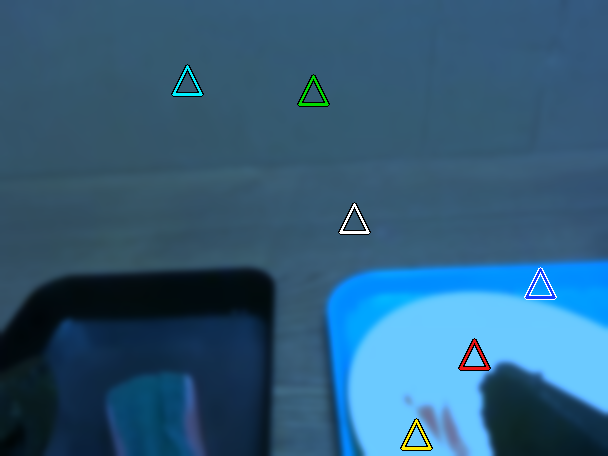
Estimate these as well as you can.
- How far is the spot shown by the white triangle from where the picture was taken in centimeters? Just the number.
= 47.7
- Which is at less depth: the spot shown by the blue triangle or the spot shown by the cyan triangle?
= spot shown by the blue triangle
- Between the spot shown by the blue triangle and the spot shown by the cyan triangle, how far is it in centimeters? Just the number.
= 45.2
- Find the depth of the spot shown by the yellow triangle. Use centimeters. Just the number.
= 25.5
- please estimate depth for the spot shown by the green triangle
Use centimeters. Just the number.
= 56.5
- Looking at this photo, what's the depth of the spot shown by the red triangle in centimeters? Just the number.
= 30.5
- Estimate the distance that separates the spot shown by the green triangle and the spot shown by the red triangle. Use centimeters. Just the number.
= 38.2
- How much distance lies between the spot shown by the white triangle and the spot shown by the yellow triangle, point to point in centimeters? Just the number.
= 25.6
